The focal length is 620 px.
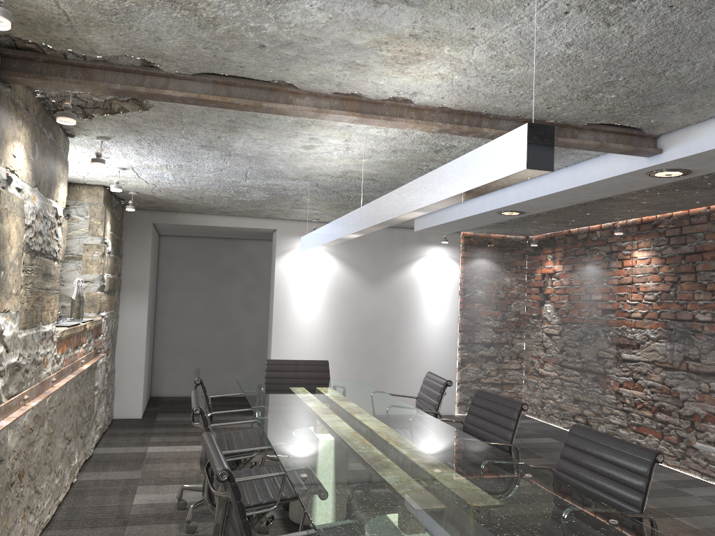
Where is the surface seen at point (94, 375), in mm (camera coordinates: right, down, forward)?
(-2071, 850, 4878)

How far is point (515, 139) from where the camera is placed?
153cm

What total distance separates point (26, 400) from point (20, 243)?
675mm

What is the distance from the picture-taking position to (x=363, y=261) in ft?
23.0

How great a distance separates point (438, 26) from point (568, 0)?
0.39 metres

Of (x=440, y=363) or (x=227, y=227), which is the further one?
(x=440, y=363)

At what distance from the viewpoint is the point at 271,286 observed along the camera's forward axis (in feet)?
22.9

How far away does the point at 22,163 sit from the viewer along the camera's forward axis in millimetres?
2568

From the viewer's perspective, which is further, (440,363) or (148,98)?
(440,363)

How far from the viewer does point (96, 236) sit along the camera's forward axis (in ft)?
16.4

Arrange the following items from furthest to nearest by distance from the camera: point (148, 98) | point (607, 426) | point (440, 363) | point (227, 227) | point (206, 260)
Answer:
point (206, 260), point (440, 363), point (227, 227), point (607, 426), point (148, 98)

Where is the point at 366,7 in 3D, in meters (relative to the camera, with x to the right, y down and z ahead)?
(0.03, -0.76, 1.80)

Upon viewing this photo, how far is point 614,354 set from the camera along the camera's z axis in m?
4.58

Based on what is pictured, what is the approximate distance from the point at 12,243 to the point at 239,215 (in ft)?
13.6

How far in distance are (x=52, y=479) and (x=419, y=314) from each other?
14.7ft

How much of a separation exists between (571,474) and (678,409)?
201 centimetres

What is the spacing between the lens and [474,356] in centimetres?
682

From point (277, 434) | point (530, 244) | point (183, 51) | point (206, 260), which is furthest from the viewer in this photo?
point (206, 260)

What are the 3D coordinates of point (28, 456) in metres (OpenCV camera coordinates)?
(-1.55, 0.89, 2.92)

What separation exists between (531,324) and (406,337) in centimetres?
177

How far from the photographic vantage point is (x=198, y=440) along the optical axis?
18.0ft

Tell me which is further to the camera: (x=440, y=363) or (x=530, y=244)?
(x=440, y=363)

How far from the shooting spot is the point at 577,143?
286 centimetres
